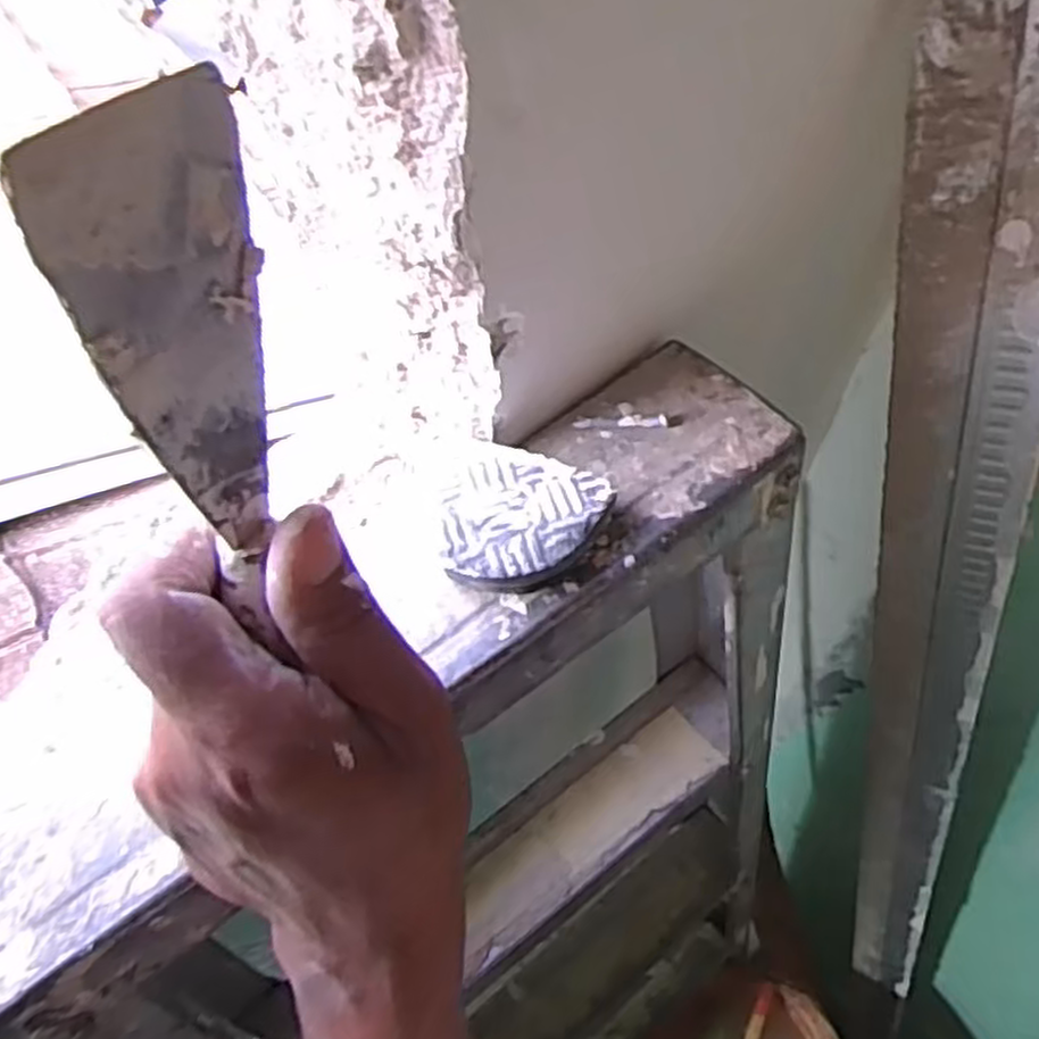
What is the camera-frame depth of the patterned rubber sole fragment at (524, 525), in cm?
32.2
